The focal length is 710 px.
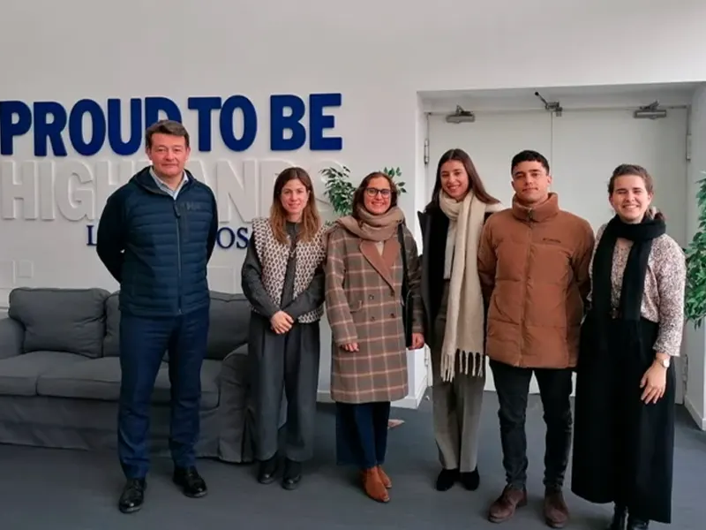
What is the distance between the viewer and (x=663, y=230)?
8.26ft

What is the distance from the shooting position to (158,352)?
122 inches

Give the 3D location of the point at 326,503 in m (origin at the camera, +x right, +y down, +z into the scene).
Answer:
(-0.11, 1.04, 3.10)

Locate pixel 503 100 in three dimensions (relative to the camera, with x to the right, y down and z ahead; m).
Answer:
(0.96, -1.05, 4.51)

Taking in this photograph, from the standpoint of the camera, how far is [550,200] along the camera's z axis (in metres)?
2.74

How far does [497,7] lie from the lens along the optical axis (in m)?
4.20

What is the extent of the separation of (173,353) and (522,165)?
1717 mm

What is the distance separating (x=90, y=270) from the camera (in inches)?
194

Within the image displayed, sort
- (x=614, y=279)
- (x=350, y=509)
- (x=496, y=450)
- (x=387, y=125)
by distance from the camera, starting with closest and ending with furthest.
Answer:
(x=614, y=279), (x=350, y=509), (x=496, y=450), (x=387, y=125)

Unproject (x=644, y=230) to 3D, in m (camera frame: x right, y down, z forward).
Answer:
(1.04, -0.12, 2.50)

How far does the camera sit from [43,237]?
4975 millimetres

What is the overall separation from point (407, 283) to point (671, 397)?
3.83ft

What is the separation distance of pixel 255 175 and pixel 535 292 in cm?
242

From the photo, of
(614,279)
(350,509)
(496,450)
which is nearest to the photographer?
(614,279)

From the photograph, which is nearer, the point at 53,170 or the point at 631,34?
the point at 631,34

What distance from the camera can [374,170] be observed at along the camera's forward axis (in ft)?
14.6

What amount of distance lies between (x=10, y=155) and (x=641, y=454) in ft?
14.6

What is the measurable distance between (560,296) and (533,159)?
1.76ft

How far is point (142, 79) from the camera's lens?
4716 mm

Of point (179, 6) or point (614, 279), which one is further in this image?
point (179, 6)

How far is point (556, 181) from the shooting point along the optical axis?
4.52 metres

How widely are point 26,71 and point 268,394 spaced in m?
3.15

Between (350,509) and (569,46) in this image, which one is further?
(569,46)
